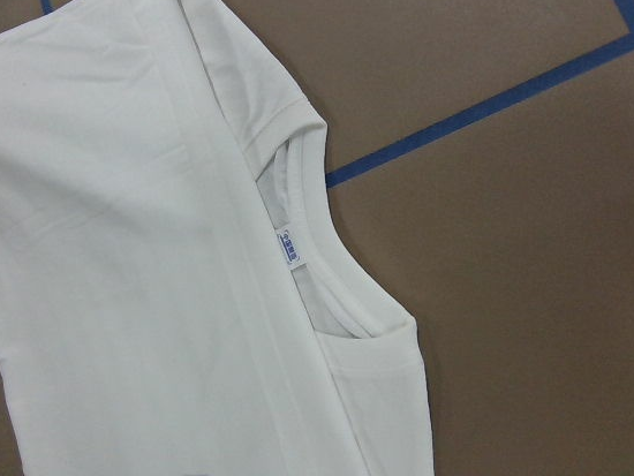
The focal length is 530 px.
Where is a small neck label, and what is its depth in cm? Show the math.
Position in the image: (287, 242)
Edges: (281, 227), (297, 266)
Apparent size = √((297 - 281)² + (266 - 227)²) = 42 px
True size ≈ 2.9 cm
Depth = focal length × true size / apparent size = 530 × 2.9 / 42 = 36.6 cm
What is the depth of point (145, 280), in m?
0.406
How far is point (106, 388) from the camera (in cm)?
41.0
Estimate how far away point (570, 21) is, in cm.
31.6
